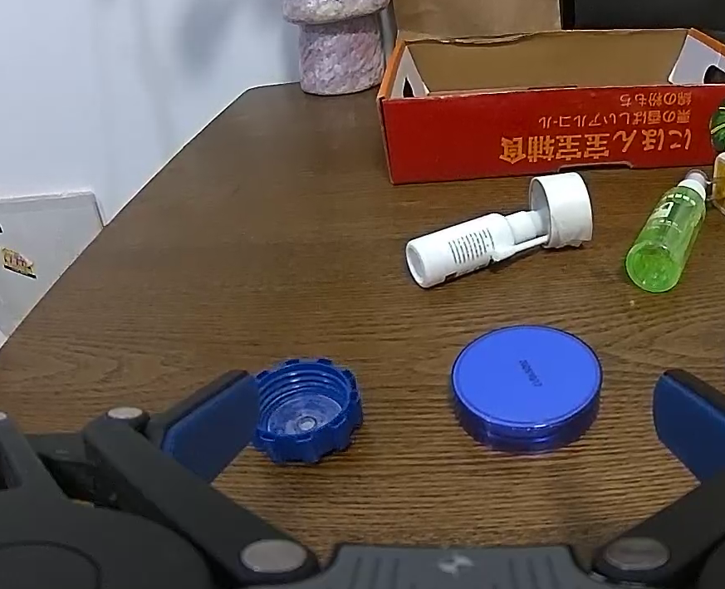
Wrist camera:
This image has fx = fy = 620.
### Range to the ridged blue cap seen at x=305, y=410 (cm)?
26.9cm.

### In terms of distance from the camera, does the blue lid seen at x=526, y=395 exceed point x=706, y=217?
No.

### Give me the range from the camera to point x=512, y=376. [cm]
26.4cm.

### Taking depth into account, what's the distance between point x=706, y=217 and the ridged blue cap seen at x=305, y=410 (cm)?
30.0cm.

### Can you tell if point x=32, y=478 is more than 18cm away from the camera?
No.

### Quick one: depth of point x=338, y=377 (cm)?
27.8cm.

